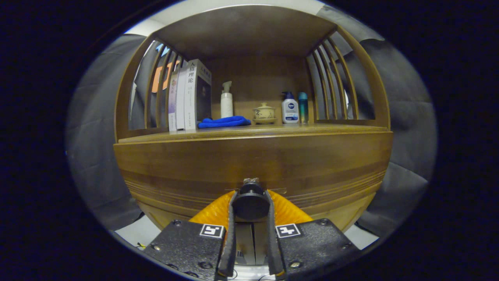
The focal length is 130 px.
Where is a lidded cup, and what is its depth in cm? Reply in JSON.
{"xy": [264, 112], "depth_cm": 40.7}
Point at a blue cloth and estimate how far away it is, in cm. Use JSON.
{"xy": [224, 121], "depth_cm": 35.2}
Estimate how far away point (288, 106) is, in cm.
43.3
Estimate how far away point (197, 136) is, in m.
0.154
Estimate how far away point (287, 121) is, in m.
0.442
